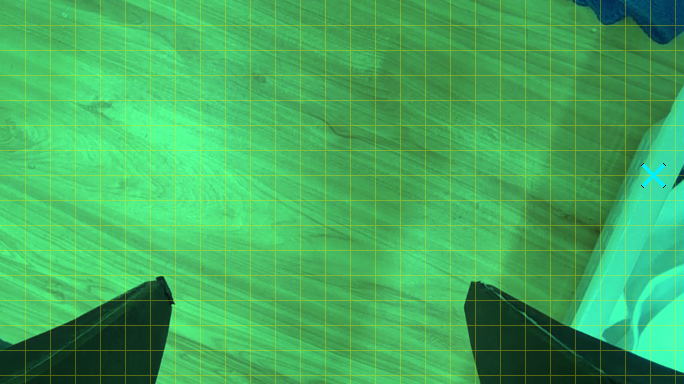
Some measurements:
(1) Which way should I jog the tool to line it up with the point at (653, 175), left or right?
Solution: Right
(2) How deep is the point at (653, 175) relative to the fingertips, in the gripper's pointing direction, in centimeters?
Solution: 6.7 centimeters
